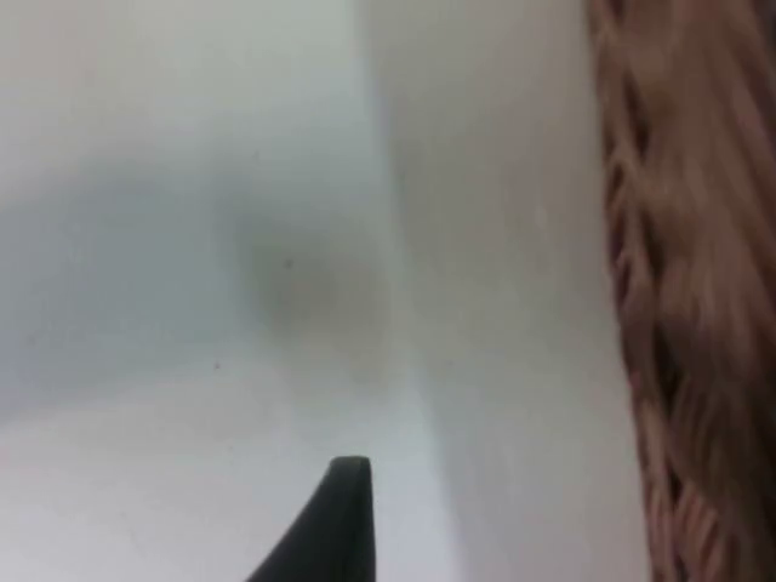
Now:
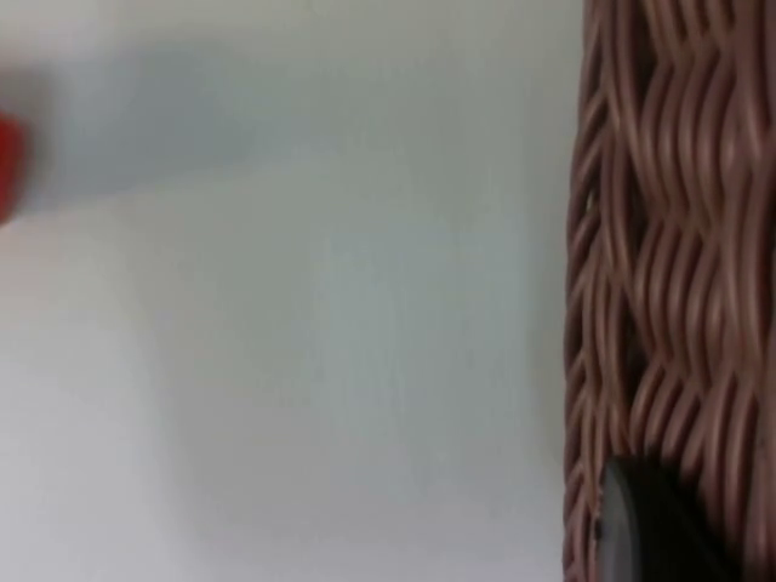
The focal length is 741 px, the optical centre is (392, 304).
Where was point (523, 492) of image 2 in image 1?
out of view
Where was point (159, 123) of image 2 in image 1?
[68, 292]
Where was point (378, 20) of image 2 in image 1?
[417, 97]
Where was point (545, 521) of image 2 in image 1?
out of view
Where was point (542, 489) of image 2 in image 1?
out of view
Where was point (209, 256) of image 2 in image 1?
[162, 486]
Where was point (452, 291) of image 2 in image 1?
[547, 492]
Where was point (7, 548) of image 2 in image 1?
out of view
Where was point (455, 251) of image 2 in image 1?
[548, 433]
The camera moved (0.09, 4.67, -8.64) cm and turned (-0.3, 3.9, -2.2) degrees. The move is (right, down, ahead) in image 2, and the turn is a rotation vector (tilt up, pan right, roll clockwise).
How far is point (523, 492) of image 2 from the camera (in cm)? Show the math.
Match in image 1: out of view, so can't triangulate
Depth by eye ≈ 28.2 cm
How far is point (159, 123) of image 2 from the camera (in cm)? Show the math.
Match in image 1: (68, 292)
Lens distortion: small
Without the rotation = (68, 292) rotated by (0.3, -3.9, 2.2) degrees = (7, 274)
Parallax in x = 7 - 159 = -152 px
Pixels from centre = 7 - 392 = -385 px
Depth = (focal length · move right - pixels from centre · move ahead) / parallax = (741 · 0.09 - (-385) · (-8.64)) / (-152) = (66.69 - 3326.4) / (-152) = -3259.71 / (-152) = 21.4 cm
